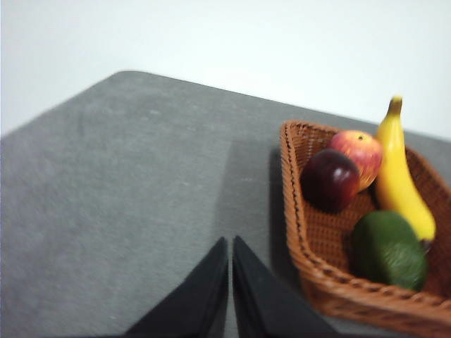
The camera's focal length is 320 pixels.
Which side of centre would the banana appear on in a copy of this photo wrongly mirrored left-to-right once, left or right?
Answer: Left
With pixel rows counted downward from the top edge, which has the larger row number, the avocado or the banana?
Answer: The avocado
